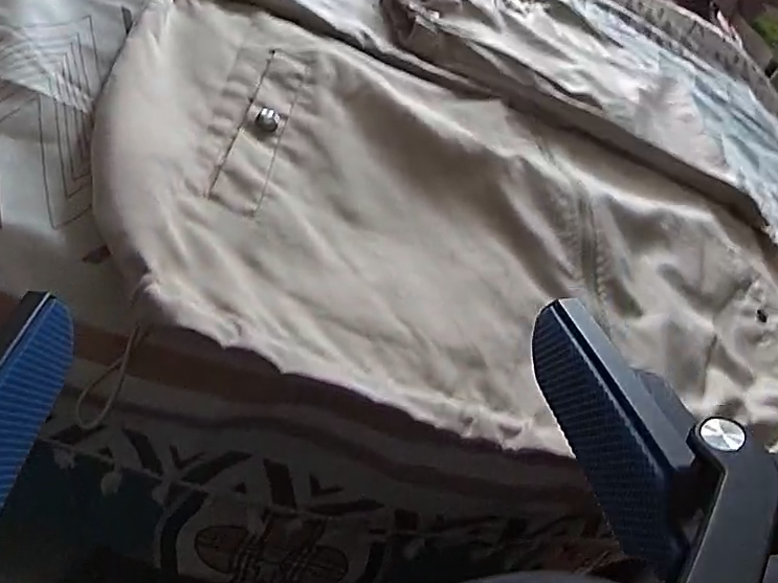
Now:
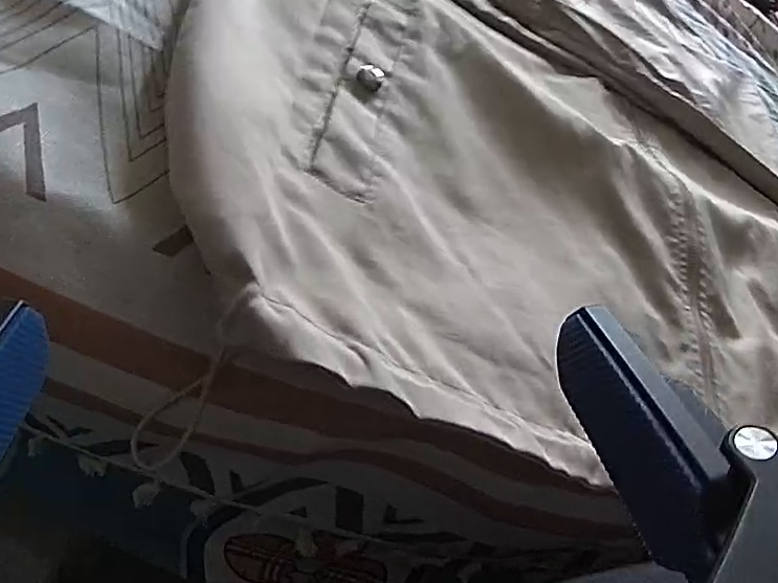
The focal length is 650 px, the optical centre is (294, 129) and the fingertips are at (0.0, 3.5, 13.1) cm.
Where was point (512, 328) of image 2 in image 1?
[389, 311]
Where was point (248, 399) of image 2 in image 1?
[159, 370]
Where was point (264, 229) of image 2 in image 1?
[161, 238]
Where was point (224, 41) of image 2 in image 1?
[136, 104]
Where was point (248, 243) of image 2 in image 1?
[146, 247]
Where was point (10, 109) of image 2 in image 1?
out of view
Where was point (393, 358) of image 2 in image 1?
[267, 330]
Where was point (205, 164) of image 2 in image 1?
[116, 195]
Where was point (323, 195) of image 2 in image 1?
[218, 214]
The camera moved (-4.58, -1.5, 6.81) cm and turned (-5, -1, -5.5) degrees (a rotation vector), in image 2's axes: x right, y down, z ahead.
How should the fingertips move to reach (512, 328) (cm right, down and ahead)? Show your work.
In image 1: (389, 311)
Lens distortion: too large to triangulate
Estimated depth ≈ 25.1 cm
Right of the camera ≈ 9.1 cm
Down from the camera ≈ 8.3 cm
Offset = (right, down, depth) - fingertips = (9.1, 8.3, 25.1) - (0.0, 3.5, 13.1) = (9.1, 4.8, 12.0) cm
Between the fingers? no
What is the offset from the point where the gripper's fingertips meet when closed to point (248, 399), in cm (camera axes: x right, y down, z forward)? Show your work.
In image 1: (159, 370)
Lens distortion: large, but it mostly cancels out here
Corrected for the turn = (159, 370) rotated by (5, 1, 5.5) degrees = (155, 294)
Disparity in y = 294 - 399 = -105 px
Pixels from centre = 294 - 129 = 165 px
Depth = (focal length × move down - pixels from centre × move ahead) / disparity = (650 × (-1.5) - 165 × 6.81) / (-105) = (-975 - 1123.65) / (-105) = -2098.65 / (-105) = 20.0 cm
Right of the camera ≈ -1.5 cm
Down from the camera ≈ 8.9 cm
Offset = (right, down, depth) - fingertips = (-1.5, 8.9, 20.0) - (0.0, 3.5, 13.1) = (-1.5, 5.4, 6.9) cm
Between the fingers? no
